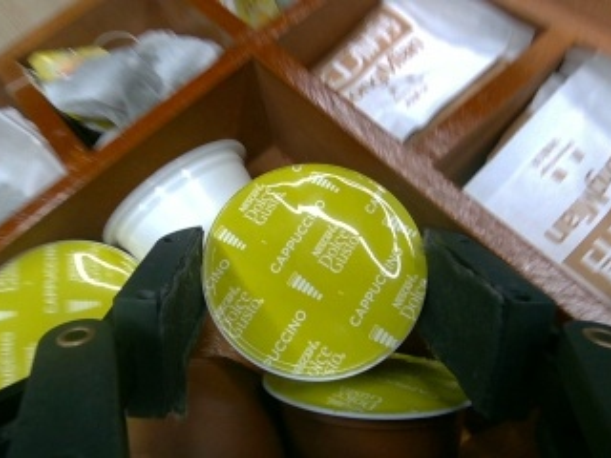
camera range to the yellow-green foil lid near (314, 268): 3.2 in
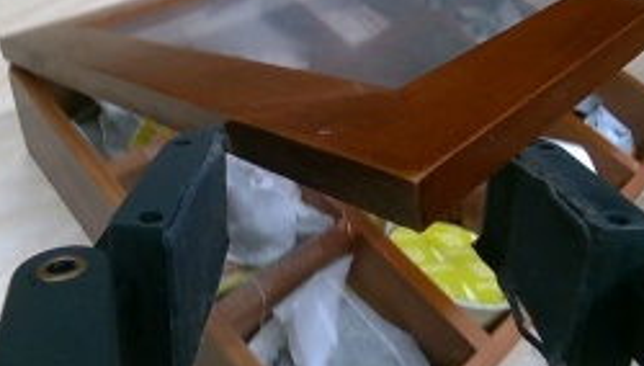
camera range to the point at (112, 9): 9.4 in
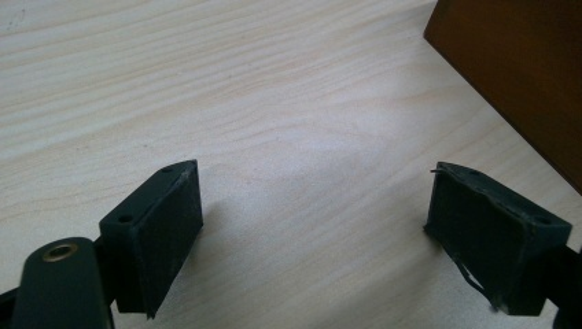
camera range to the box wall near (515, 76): 4.4 in
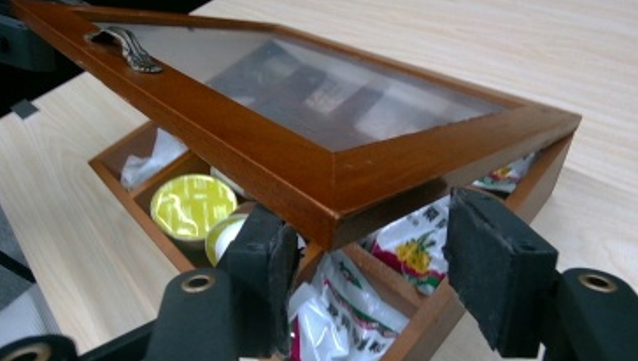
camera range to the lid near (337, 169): 3.4 in
